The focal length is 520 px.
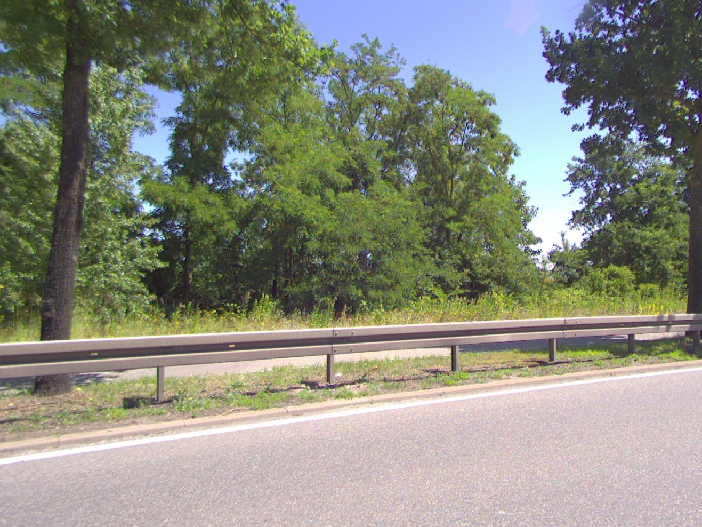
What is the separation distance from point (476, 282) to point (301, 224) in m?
9.90

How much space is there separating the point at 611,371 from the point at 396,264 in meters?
12.4

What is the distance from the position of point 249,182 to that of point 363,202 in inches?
417

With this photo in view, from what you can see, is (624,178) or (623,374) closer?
(623,374)

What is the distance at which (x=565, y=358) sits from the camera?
8.25 metres

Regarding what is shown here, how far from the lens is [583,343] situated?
33.1 feet

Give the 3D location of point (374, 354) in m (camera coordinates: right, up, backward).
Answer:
(0.39, -1.43, -8.54)

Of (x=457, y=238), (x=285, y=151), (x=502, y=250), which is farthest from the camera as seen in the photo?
(x=502, y=250)

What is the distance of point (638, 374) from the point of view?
7.39 metres

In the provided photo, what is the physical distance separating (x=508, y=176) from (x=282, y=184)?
18.8 m

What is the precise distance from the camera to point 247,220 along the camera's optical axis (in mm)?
17384

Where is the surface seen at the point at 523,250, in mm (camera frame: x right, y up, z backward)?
(9849, 685, -29538)

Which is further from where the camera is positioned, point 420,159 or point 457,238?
point 457,238

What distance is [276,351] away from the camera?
234 inches

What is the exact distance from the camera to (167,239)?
18.6 meters

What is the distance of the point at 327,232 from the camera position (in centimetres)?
1759

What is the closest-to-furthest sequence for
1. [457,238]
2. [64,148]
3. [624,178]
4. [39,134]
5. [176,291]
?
[64,148], [39,134], [176,291], [457,238], [624,178]

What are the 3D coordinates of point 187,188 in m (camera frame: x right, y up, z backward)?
(-5.33, 2.36, -17.49)

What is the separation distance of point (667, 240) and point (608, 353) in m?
22.0

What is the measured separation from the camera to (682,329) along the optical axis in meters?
11.2

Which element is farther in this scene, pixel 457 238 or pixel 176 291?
pixel 457 238

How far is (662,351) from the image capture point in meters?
9.21

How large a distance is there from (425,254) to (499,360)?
1282cm
